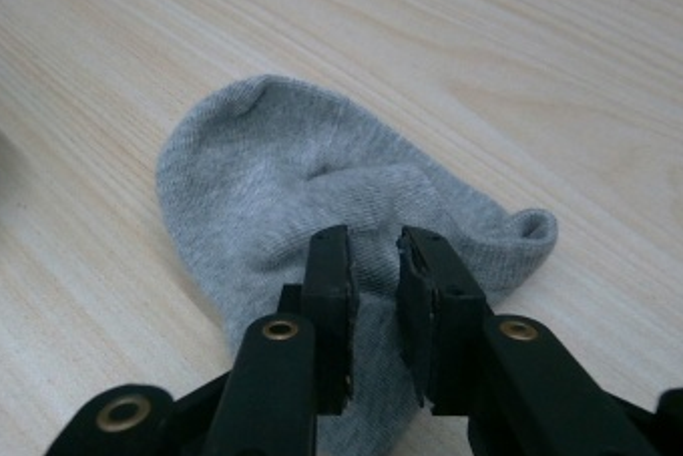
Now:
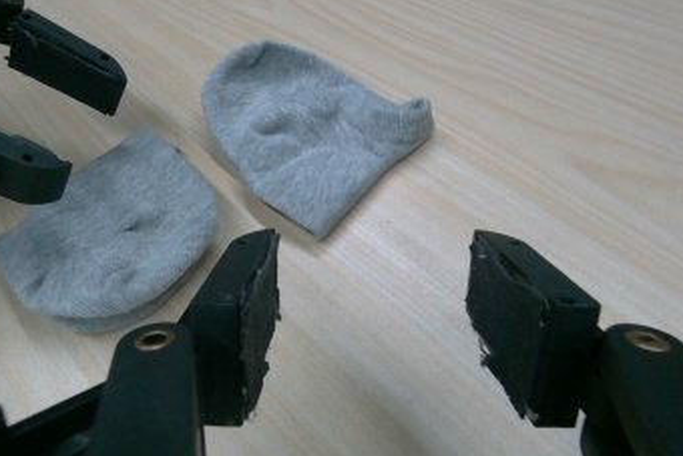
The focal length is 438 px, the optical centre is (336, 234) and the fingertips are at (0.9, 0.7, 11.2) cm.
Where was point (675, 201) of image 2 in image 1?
[561, 130]
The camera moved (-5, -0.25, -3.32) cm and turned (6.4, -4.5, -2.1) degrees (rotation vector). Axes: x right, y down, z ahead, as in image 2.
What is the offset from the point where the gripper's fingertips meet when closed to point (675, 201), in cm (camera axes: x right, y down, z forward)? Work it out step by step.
In image 1: (561, 130)
Lens distortion: small
Corrected for the turn = (561, 130) rotated by (-6.4, 4.5, 2.1) degrees = (604, 186)
Shift in x = 604 - 675 = -71 px
Pixels from centre = 604 - 336 = 268 px
Depth = (focal length * move right - pixels from centre * move ahead) / shift = (438 * (-5) - 268 * (-3.32)) / (-71) = (-2190 - (-889.76)) / (-71) = -1300.24 / (-71) = 18.3 cm
Right of the camera = (x - centre x) * depth / focal length = (675 - 336) * 18.3 / 438 = 14.2 cm
Down from the camera = (y - centre y) * depth / focal length = (201 - 234) * 18.3 / 438 = -1.4 cm
Offset = (right, down, depth) - fingertips = (14.2, -1.4, 18.3) - (0.9, 0.7, 11.2) = (13.3, -2.1, 7.1) cm
Between the fingers? no
